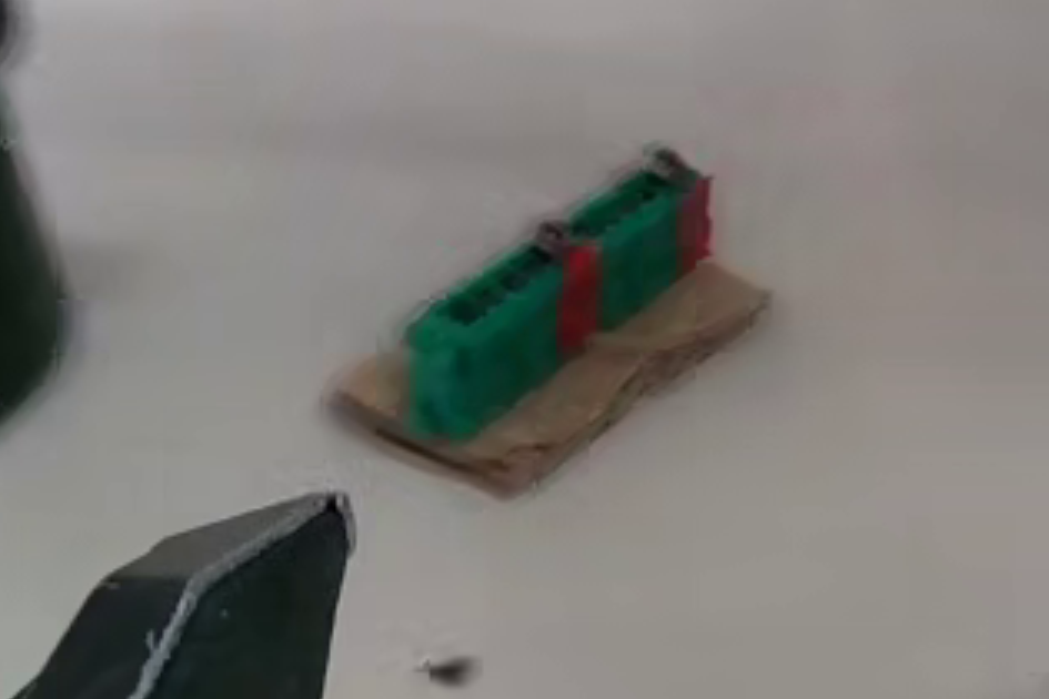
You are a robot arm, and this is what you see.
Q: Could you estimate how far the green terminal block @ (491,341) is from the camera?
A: about 0.148m
